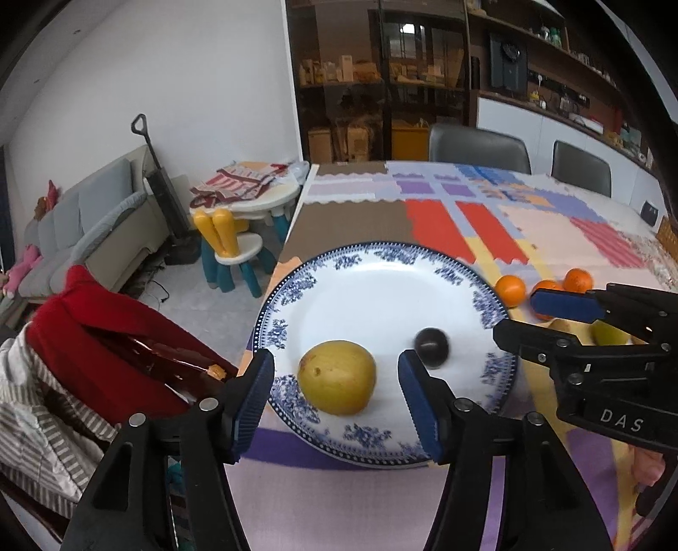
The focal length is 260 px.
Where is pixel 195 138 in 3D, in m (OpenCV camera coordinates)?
(-0.912, -0.973, 1.305)

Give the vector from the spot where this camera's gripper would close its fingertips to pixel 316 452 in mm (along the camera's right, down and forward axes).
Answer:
(-12, 69, 12)

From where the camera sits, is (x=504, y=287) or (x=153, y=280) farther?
(x=153, y=280)

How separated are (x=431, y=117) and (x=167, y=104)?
1624 mm

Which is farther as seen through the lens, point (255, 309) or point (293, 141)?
point (293, 141)

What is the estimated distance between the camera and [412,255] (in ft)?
0.871

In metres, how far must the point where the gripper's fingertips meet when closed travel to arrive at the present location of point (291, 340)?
0.079

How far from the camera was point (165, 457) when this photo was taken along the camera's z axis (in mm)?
55

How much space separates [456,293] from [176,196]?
1977mm

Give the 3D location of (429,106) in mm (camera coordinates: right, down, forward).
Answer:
(477, -925, 1027)

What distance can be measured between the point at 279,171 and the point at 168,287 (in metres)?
1.018

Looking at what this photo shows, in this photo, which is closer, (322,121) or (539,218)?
(539,218)

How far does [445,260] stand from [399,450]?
0.627 feet

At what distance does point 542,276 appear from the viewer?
0.245 m

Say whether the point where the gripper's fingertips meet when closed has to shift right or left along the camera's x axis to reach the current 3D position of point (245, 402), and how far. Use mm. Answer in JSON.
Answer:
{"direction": "left", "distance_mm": 30}

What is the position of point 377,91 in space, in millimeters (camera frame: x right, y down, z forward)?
(200, -956, 989)

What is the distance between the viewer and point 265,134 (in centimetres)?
133.2

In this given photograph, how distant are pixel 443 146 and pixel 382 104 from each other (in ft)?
2.022

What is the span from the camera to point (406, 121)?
3.606 feet

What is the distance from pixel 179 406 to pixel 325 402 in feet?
1.044

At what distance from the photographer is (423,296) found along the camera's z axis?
23.3 centimetres

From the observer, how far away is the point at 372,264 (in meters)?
0.266

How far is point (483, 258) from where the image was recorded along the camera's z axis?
27.7 centimetres

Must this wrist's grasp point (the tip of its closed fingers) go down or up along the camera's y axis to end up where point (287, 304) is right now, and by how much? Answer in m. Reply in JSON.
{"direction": "up", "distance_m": 0.021}

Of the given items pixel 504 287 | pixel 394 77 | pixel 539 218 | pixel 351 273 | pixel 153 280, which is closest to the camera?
pixel 504 287

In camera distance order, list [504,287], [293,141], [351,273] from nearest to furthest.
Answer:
[504,287]
[351,273]
[293,141]

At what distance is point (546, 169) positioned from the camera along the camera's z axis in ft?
3.063
